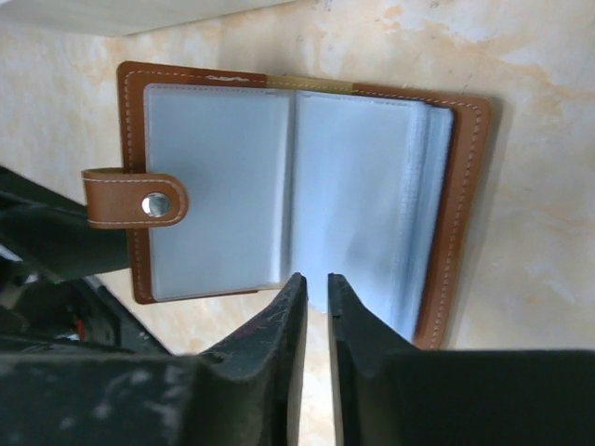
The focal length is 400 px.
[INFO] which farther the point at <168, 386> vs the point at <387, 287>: the point at <387, 287>
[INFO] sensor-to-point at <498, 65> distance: 12.4 cm
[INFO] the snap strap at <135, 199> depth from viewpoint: 15.7 cm
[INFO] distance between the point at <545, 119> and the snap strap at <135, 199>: 14.5 cm
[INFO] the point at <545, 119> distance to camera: 11.8 cm
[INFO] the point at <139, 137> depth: 15.8 cm
